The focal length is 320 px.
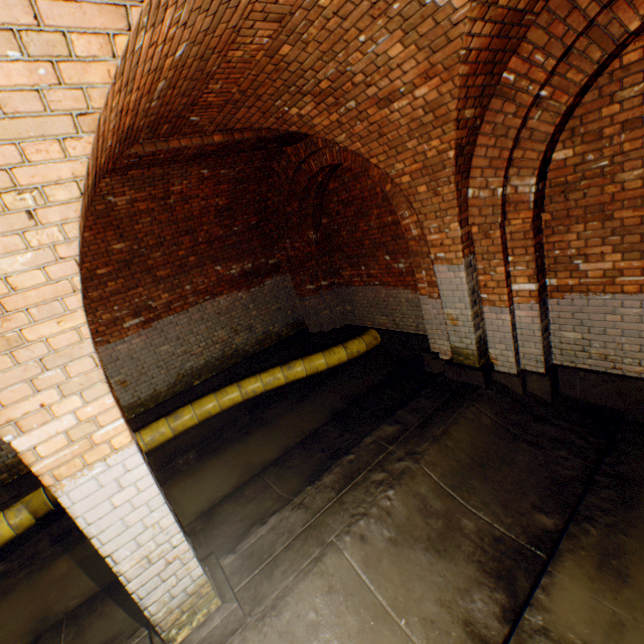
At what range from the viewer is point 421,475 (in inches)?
142

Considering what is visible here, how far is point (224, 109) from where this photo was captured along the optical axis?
3.77m

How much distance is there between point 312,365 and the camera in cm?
699

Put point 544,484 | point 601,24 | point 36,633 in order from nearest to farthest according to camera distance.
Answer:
point 601,24, point 544,484, point 36,633

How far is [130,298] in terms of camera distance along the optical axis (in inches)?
249

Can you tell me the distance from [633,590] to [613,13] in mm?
4659

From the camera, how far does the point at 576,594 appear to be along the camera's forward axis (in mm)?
2617

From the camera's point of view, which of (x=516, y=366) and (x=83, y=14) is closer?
(x=83, y=14)

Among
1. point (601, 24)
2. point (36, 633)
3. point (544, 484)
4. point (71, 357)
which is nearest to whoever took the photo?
point (71, 357)

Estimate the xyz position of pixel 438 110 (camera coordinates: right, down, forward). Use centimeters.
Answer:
(116, -211, 321)

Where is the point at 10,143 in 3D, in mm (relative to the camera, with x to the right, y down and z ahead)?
(-1298, -744, 1342)

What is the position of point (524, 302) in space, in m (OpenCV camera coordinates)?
(2.64, -0.26, 4.20)

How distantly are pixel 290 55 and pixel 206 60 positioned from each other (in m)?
0.77

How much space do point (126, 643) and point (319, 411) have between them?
390 centimetres

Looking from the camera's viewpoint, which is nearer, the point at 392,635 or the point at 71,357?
the point at 71,357

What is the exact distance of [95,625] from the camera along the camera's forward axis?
3.35 metres

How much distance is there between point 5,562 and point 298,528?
4652mm

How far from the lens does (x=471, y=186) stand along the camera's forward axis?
393cm

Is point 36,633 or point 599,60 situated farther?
point 36,633

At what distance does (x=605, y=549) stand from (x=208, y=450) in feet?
18.4

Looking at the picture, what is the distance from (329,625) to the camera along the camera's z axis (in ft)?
8.69

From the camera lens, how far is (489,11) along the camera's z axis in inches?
97.9

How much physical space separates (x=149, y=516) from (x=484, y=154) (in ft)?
15.5
